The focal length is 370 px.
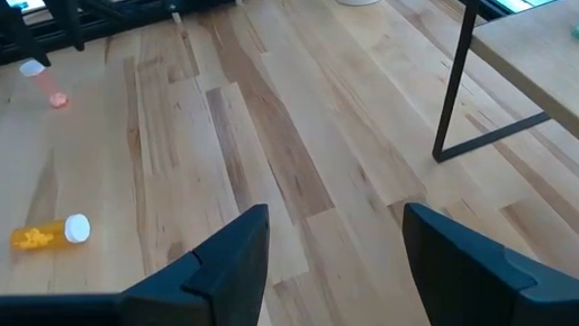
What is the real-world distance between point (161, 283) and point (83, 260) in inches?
13.36

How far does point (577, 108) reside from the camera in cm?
19.5

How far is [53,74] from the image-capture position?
0.556m

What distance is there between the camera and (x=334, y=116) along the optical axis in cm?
42.2

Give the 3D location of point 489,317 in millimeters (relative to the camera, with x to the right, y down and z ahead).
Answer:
(36, 28, 64)

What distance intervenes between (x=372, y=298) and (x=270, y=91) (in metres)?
0.281

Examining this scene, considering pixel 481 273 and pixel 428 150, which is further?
pixel 428 150

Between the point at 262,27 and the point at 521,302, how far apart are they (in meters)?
0.564

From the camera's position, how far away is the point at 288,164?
387 mm

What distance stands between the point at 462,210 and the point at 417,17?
1.083 feet

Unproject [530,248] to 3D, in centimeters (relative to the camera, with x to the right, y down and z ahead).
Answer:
(20.2, 7.2, 29.6)

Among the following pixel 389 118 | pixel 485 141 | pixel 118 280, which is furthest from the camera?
pixel 389 118

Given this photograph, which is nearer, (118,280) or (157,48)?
(118,280)

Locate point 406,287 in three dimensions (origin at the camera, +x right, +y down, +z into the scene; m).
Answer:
(0.095, 0.100, 0.292)

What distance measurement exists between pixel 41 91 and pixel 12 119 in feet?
0.189

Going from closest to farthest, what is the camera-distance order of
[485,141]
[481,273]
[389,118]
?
[481,273]
[485,141]
[389,118]

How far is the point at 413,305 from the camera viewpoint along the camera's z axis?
0.927ft

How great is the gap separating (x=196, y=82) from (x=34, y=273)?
28.1 cm

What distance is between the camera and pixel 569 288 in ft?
0.188

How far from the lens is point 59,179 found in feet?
1.372

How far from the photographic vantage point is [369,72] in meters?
0.463

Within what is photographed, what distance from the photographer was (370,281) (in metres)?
0.299

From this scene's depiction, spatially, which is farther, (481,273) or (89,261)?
(89,261)
